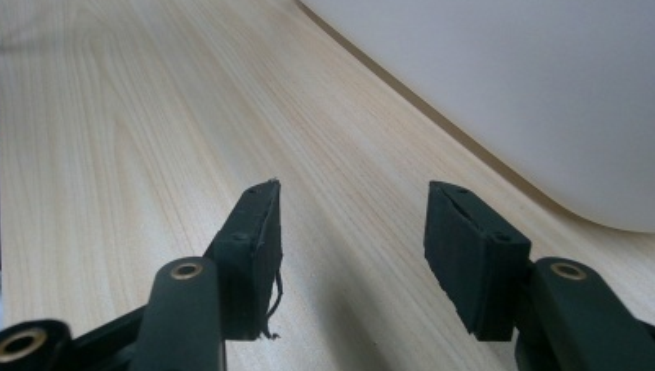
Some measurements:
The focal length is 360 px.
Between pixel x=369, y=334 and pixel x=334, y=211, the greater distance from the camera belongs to pixel x=334, y=211.
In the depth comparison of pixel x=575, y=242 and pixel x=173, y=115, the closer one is pixel x=575, y=242.
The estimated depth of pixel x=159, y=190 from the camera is 165 mm.
